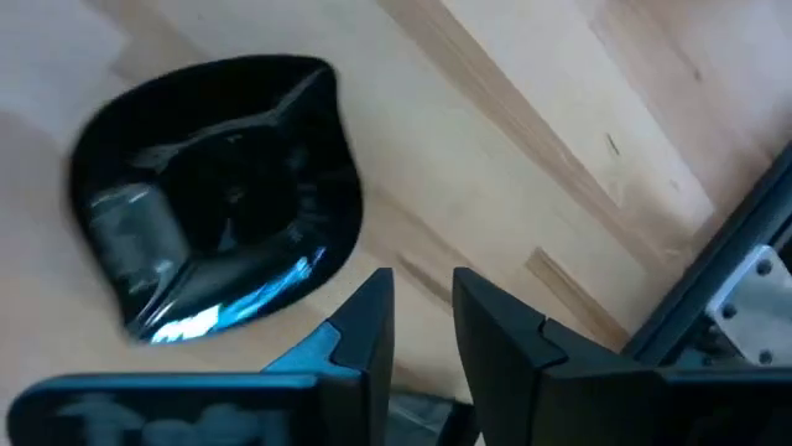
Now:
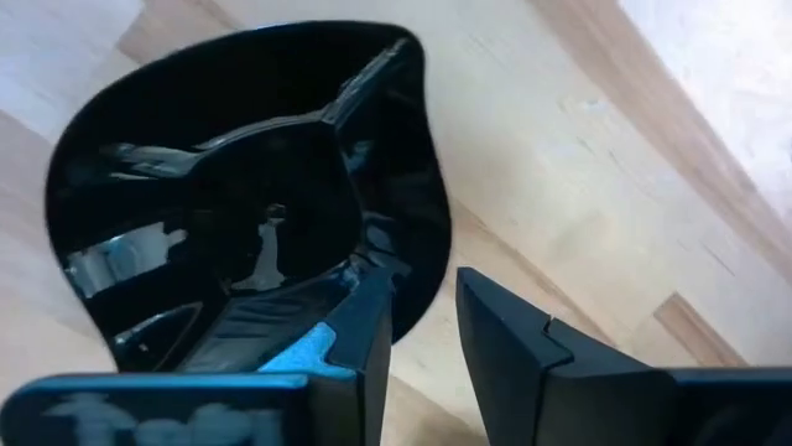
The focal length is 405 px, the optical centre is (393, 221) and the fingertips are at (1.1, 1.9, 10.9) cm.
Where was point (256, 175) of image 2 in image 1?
[218, 160]
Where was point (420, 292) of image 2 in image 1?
[341, 248]
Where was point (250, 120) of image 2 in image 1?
[214, 122]
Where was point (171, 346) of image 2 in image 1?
[152, 296]
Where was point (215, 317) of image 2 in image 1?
[184, 273]
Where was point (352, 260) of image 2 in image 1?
[292, 225]
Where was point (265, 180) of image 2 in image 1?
[225, 164]
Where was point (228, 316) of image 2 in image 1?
[196, 272]
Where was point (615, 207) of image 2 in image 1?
[488, 184]
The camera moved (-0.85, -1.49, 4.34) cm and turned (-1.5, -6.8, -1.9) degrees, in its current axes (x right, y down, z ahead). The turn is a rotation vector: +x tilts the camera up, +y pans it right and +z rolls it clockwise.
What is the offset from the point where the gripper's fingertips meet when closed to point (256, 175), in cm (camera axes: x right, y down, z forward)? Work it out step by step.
In image 1: (218, 160)
Lens distortion: small
Without the rotation = (218, 160) rotated by (1.5, 6.8, 1.9) degrees = (274, 147)
Disparity in y = 147 - 175 = -28 px
Pixels from centre = 147 - 221 = -74 px
Depth = (focal length · move down - pixels from centre · move ahead) / disparity = (405 · (-1.49) - (-74) · 4.34) / (-28) = (-603.45 - (-321.16)) / (-28) = -282.29 / (-28) = 10.1 cm
Right of the camera = (x - centre x) · depth / focal length = (256 - 393) · 10.1 / 405 = -3.4 cm
Down from the camera = (y - centre y) · depth / focal length = (175 - 221) · 10.1 / 405 = -1.1 cm
From the fingertips = (right, down, depth) - fingertips = (-3.4, -1.1, 10.1) - (1.1, 1.9, 10.9) = (-4.5, -3.0, -0.8) cm
Between the fingers? no
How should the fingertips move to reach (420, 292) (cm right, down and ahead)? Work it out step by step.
In image 1: (341, 248)
Lens distortion: small
Without the rotation = (341, 248) rotated by (1.5, 6.8, 1.9) degrees = (389, 236)
Disparity in y = 236 - 292 = -56 px
Pixels from centre = 236 - 221 = 15 px
Depth = (focal length · move down - pixels from centre · move ahead) / disparity = (405 · (-1.49) - 15 · 4.34) / (-56) = (-603.45 - 65.1) / (-56) = -668.55 / (-56) = 11.9 cm
Right of the camera = (x - centre x) · depth / focal length = (420 - 393) · 11.9 / 405 = 0.8 cm
Down from the camera = (y - centre y) · depth / focal length = (292 - 221) · 11.9 / 405 = 2.1 cm
From the fingertips = (right, down, depth) - fingertips = (0.8, 2.1, 11.9) - (1.1, 1.9, 10.9) = (-0.3, 0.2, 1.0) cm
Between the fingers? maybe
